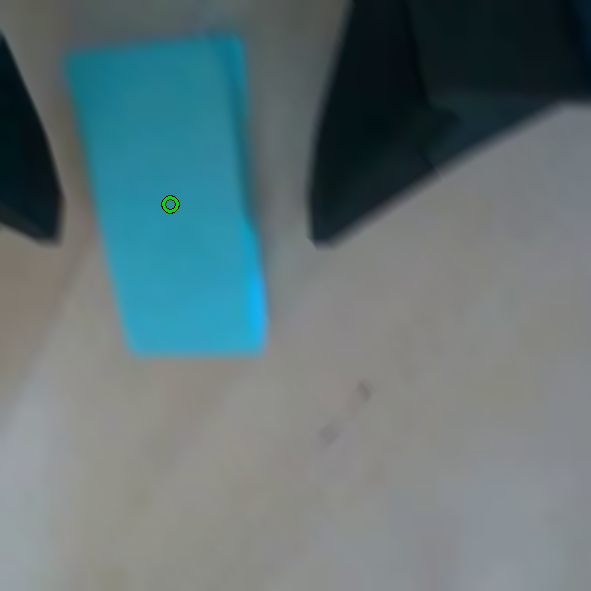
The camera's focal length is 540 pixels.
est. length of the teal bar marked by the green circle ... 61 mm
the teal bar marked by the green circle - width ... 31 mm
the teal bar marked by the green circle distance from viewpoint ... 103 mm
